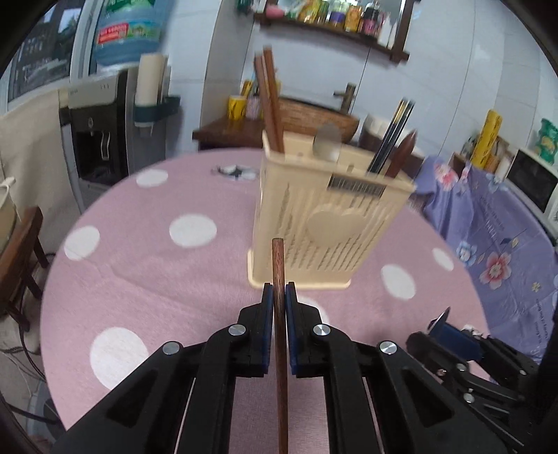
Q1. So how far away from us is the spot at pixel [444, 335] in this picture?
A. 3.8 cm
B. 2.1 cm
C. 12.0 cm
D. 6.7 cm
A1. C

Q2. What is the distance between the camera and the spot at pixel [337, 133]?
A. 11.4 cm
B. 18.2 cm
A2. B

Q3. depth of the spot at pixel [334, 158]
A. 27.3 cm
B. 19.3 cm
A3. B

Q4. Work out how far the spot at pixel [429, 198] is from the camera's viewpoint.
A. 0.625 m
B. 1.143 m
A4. A

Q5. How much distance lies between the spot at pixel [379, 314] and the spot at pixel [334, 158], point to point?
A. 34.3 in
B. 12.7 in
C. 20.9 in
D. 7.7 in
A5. D

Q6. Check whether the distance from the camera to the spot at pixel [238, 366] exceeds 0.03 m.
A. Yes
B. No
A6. A

